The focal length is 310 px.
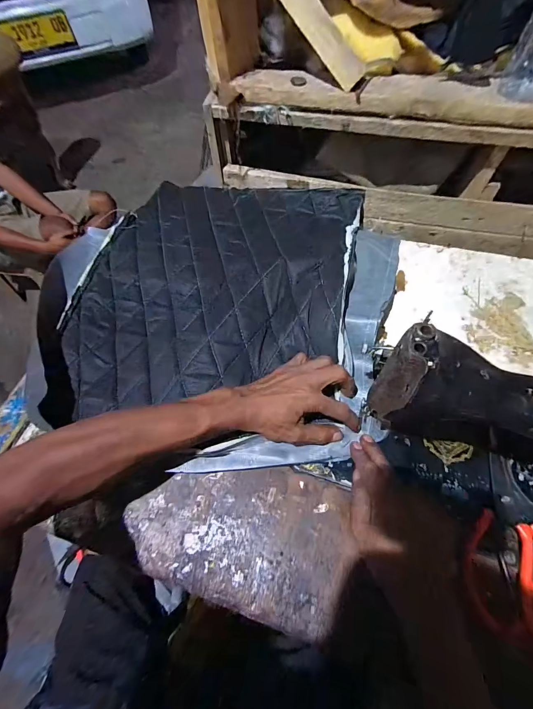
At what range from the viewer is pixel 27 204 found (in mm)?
1271

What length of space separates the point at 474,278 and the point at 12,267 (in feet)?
5.59

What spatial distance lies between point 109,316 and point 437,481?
513 millimetres

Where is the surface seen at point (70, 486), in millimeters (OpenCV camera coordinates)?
(-173, 116, 272)

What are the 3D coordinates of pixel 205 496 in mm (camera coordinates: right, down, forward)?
(-73, 170, 369)

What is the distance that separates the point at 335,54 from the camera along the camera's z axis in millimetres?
451

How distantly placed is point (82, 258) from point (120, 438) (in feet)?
1.42

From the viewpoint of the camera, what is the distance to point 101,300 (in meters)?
0.50

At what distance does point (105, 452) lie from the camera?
0.29m

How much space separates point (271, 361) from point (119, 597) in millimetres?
454

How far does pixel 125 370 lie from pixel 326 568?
0.36 metres

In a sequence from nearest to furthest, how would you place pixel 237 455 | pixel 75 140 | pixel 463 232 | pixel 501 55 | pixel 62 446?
pixel 62 446 < pixel 237 455 < pixel 501 55 < pixel 463 232 < pixel 75 140

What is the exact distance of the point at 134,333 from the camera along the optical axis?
18.91 inches

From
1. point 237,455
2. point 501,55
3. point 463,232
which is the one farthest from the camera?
point 463,232

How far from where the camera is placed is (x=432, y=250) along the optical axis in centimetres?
52.9

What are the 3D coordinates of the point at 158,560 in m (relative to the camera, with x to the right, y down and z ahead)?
(-0.119, 0.227, 0.339)

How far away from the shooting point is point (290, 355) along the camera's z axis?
43.6 centimetres

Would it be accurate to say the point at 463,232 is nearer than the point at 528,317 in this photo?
No

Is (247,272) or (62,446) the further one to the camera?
(247,272)

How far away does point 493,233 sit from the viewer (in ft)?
1.92

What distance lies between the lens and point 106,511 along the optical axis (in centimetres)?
36.4

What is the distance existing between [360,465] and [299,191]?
51.0 cm

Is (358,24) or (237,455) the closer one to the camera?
(237,455)
